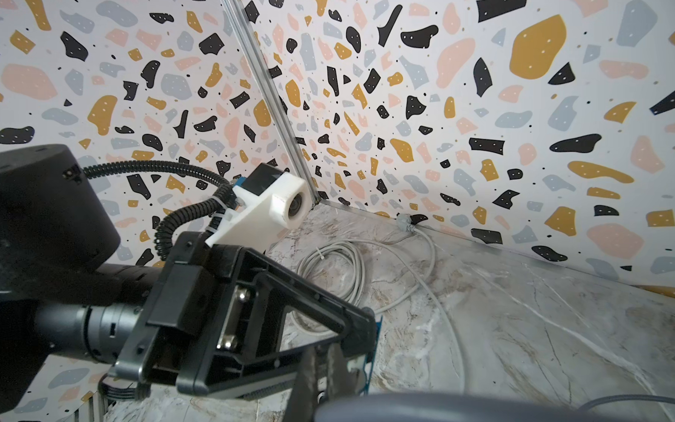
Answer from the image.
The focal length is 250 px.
Prompt: Which is the more faraway one, pixel x=215, y=314 or pixel x=226, y=214?
Response: pixel x=226, y=214

Prompt: Distance, pixel x=497, y=180 to pixel x=215, y=314 in metres? Just the number.
Response: 0.502

Prompt: What's the distance to pixel x=102, y=274 from the camera position in metres? Just the number.
Response: 0.127

Prompt: Looking at this photo, what's the depth of pixel x=83, y=45 in metres? Just the number.
Response: 0.446

